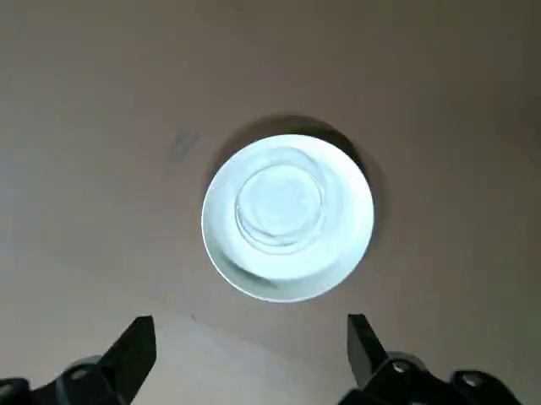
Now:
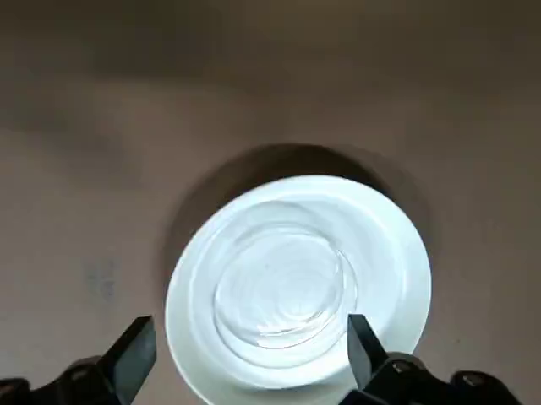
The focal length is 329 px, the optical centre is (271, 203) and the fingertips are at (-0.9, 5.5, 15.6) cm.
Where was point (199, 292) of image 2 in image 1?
[233, 182]
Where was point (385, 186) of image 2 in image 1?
[366, 171]
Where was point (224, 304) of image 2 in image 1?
[242, 198]
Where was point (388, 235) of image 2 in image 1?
[355, 204]
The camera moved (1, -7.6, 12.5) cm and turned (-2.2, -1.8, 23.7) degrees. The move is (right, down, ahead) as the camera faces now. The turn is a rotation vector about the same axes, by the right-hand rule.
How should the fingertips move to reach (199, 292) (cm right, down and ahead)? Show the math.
In image 1: (233, 182)
Lens distortion: small
With the camera's turn undone = (233, 182) rotated by (2.2, 1.8, -23.7) degrees = (235, 185)
Shift in y = 185 - 292 = -107 px
Pixels from centre = 185 - 203 = -18 px
Depth = (focal length · move down - pixels from centre · move ahead) / shift = (329 · (-7.6) - (-18) · 12.5) / (-107) = (-2500.4 - (-225)) / (-107) = -2275.4 / (-107) = 21.3 cm
Right of the camera = (x - centre x) · depth / focal length = (199 - 271) · 21.3 / 329 = -4.7 cm
Down from the camera = (y - centre y) · depth / focal length = (292 - 203) · 21.3 / 329 = 5.8 cm
From the fingertips = (right, down, depth) - fingertips = (-4.7, 5.8, 21.3) - (-0.9, 5.5, 15.6) = (-3.8, 0.3, 5.7) cm
Is that point where the fingertips would close? no
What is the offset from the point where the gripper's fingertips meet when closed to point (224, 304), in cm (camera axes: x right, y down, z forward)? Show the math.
In image 1: (242, 198)
Lens distortion: small
With the camera's turn undone = (242, 198) rotated by (2.2, 1.8, -23.7) degrees = (250, 196)
Shift in y = 196 - 304 = -108 px
Pixels from centre = 196 - 203 = -7 px
Depth = (focal length · move down - pixels from centre · move ahead) / shift = (329 · (-7.6) - (-7) · 12.5) / (-108) = (-2500.4 - (-87.5)) / (-108) = -2412.9 / (-108) = 22.3 cm
Right of the camera = (x - centre x) · depth / focal length = (224 - 271) · 22.3 / 329 = -3.2 cm
Down from the camera = (y - centre y) · depth / focal length = (304 - 203) · 22.3 / 329 = 6.8 cm
From the fingertips = (right, down, depth) - fingertips = (-3.2, 6.8, 22.3) - (-0.9, 5.5, 15.6) = (-2.3, 1.3, 6.7) cm
Is that point where the fingertips would close? no
